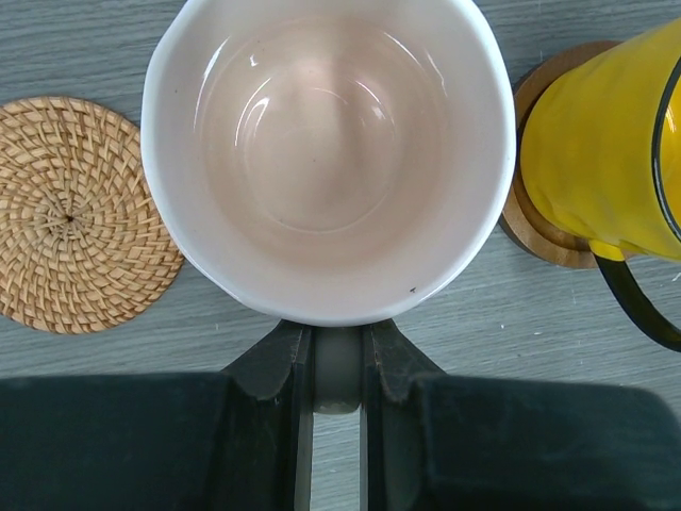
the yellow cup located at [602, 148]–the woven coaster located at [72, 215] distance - 21.6 cm
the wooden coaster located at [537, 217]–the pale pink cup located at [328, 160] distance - 12.8 cm
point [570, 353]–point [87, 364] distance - 25.6 cm
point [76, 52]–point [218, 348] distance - 14.9 cm
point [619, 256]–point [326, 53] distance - 16.4 cm
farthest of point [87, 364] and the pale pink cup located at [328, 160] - point [87, 364]
